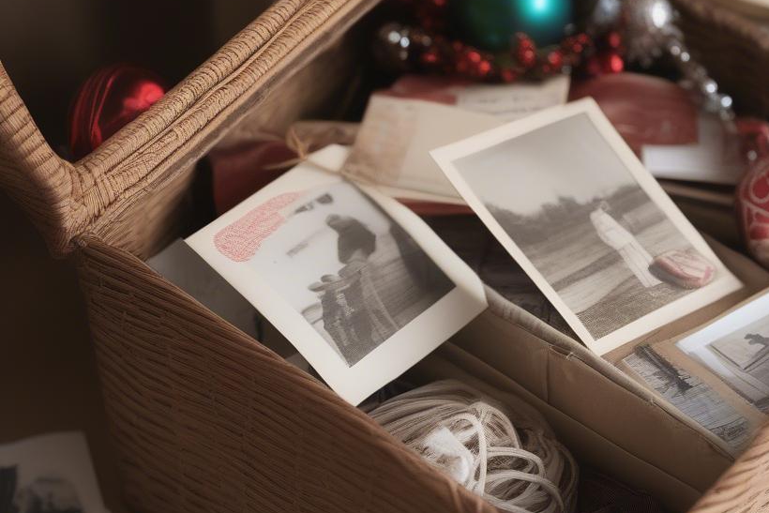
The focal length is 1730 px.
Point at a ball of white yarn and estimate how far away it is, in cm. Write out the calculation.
Position in the image: (487, 447)
Edge pixels: (393, 398), (573, 497)
Apparent size = √((573 − 393)² + (497 − 398)²) = 205 px
Real size ≈ 9.0 cm
Distance = focal length × real size ÷ apparent size = 1730 × 9.0 ÷ 205 = 76.0 cm
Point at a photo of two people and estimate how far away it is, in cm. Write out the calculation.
Position in the image: (365, 275)
Edge pixels: (334, 186), (386, 339)
Apparent size = √((386 − 334)² + (339 − 186)²) = 162 px
Real size ≈ 7.3 cm
Distance = focal length × real size ÷ apparent size = 1730 × 7.3 ÷ 162 = 78.0 cm
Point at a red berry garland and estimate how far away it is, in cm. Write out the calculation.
Position in the image: (463, 56)
Edge pixels: (378, 32), (621, 67)
Apparent size = √((621 − 378)² + (67 − 32)²) = 246 px
Real size ≈ 12.7 cm
Distance = focal length × real size ÷ apparent size = 1730 × 12.7 ÷ 246 = 89.3 cm
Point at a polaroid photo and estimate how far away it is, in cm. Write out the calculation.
Position in the image: (587, 224)
Edge pixels: (477, 135), (690, 311)
Apparent size = √((690 − 477)² + (311 − 135)²) = 276 px
Real size ≈ 13.0 cm
Distance = focal length × real size ÷ apparent size = 1730 × 13.0 ÷ 276 = 81.5 cm
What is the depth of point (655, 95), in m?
0.92
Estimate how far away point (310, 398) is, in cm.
68.5
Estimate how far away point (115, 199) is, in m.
0.75
